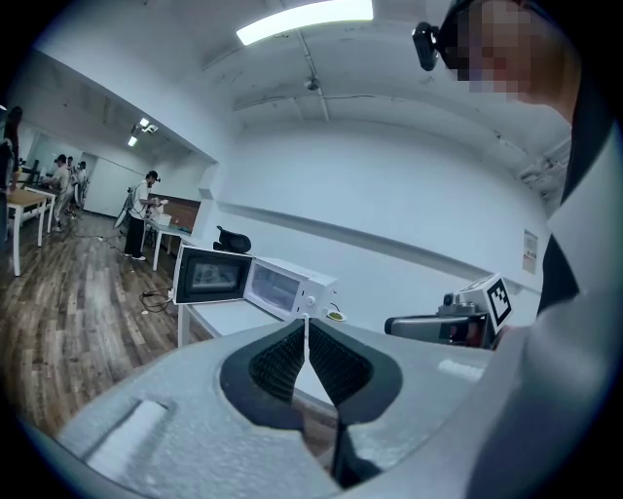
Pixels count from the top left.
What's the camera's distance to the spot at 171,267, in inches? The depth is 87.7 inches.
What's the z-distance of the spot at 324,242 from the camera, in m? That's 1.782 metres.
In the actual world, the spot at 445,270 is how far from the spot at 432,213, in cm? ~65.8 centimetres
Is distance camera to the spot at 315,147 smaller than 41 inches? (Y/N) N
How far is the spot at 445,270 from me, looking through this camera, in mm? 1304 millimetres from the camera.
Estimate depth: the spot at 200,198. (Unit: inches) Maybe 97.2 inches.
